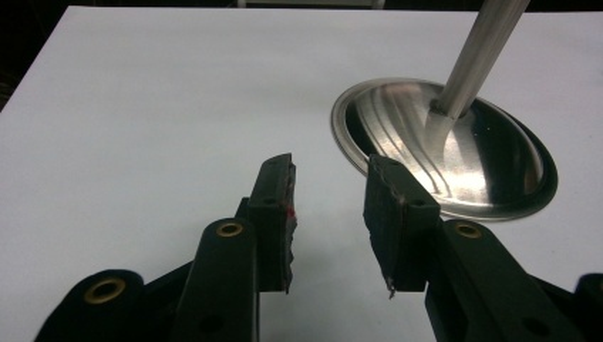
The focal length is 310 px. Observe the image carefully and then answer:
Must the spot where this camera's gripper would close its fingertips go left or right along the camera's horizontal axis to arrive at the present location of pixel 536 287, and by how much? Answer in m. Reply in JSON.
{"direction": "right", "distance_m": 0.031}

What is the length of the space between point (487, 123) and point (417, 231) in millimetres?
173

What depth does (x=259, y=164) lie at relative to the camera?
0.17 m

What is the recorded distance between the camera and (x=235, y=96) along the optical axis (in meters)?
0.22

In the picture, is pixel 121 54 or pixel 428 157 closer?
pixel 428 157

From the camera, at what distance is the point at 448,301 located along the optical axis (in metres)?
0.06

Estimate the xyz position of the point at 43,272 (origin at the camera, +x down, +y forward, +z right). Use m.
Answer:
(0.039, 0.116, -0.098)

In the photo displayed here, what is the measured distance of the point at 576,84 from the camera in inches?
11.47

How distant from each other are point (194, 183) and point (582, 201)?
217 millimetres

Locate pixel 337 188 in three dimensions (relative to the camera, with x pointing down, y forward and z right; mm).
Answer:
(10, 164, 20)

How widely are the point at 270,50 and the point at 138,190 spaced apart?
7.15 inches

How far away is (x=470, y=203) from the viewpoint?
16.1 cm

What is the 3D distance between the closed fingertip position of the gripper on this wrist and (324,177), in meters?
0.06

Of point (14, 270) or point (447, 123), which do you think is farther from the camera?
point (447, 123)

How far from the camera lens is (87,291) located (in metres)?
0.06

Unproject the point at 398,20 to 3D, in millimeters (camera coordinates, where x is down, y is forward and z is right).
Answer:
(-183, 374, 120)

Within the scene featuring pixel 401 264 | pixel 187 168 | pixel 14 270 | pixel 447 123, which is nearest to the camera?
pixel 401 264

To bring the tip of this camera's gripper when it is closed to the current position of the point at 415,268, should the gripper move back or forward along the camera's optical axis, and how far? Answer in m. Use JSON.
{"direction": "back", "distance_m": 0.036}

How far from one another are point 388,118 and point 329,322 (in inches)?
5.52

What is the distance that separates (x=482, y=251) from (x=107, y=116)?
0.674ft

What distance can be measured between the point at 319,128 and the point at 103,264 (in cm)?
13.6

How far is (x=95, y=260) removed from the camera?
4.81 inches

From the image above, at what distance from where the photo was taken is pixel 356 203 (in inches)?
6.21

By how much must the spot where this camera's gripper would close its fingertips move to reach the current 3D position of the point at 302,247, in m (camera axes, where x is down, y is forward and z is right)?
(0.027, 0.024, -0.010)

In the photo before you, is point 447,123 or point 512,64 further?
point 512,64

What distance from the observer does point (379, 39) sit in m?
0.32

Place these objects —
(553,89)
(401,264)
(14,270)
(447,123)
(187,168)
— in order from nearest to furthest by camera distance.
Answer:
(401,264) → (14,270) → (187,168) → (447,123) → (553,89)
